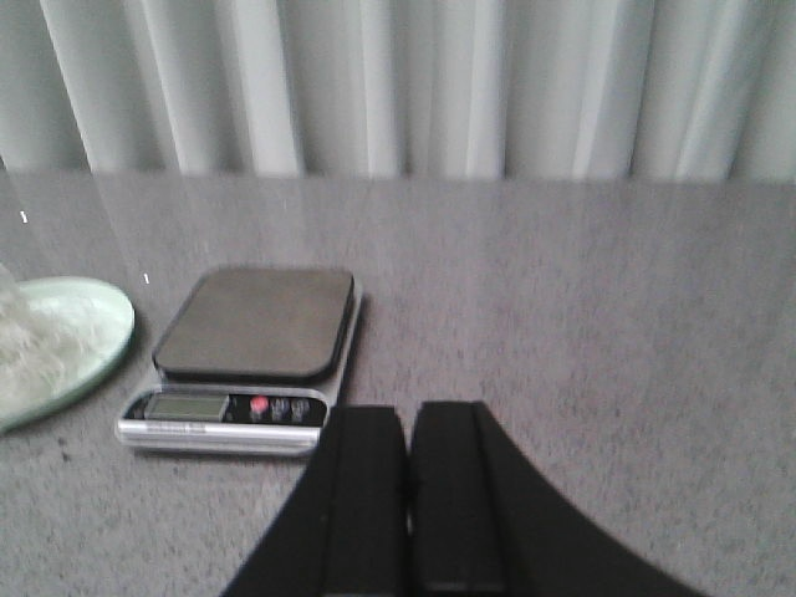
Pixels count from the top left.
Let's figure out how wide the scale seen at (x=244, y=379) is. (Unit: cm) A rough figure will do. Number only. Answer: 14
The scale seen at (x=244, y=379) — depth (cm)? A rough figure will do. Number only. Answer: 44
